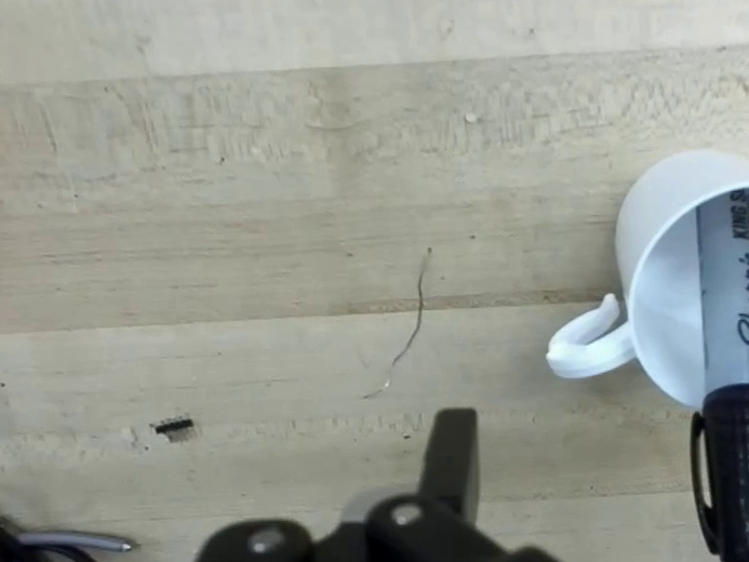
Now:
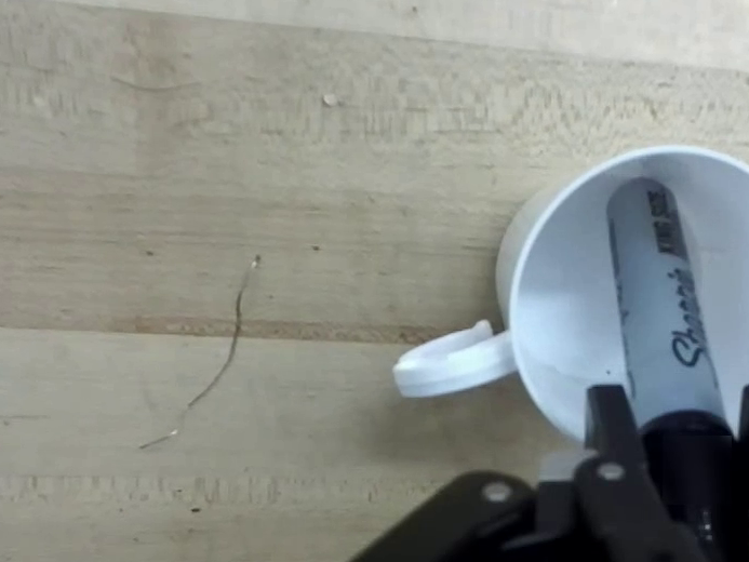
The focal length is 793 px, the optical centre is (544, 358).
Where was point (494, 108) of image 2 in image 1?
[605, 105]
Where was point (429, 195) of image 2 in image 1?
[558, 184]
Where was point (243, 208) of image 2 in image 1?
[414, 212]
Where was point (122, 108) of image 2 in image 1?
[315, 147]
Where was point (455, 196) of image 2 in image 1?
[579, 182]
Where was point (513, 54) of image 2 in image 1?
[619, 56]
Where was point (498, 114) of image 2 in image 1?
[610, 109]
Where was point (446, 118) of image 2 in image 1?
[566, 119]
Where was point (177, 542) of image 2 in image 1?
[396, 459]
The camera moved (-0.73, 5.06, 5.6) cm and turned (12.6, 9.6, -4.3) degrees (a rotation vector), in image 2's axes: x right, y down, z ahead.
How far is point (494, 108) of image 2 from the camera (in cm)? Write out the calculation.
Same point in image 1: (605, 105)
Lens distortion: small
Corrected for the turn = (605, 105) rotated by (-12.6, -9.6, 4.3) degrees = (483, 288)
Shift in y = 288 − 108 = 180 px
Pixels from centre = 288 − 358 = -70 px
Depth = (focal length × move down − pixels from centre × move ahead) / shift = (793 × 5.06 − (-70) × 5.6) / 180 = (4012.58 − (-392)) / 180 = 4404.58 / 180 = 24.5 cm
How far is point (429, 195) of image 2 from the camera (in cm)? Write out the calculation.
Same point in image 1: (558, 184)
Lens distortion: small
Corrected for the turn = (558, 184) rotated by (-12.6, -9.6, 4.3) degrees = (431, 357)
Shift in y = 357 − 195 = 162 px
Pixels from centre = 357 − 358 = -1 px
Depth = (focal length × move down − pixels from centre × move ahead) / shift = (793 × 5.06 − (-1) × 5.6) / 162 = (4012.58 − (-5.6)) / 162 = 4018.18 / 162 = 24.8 cm
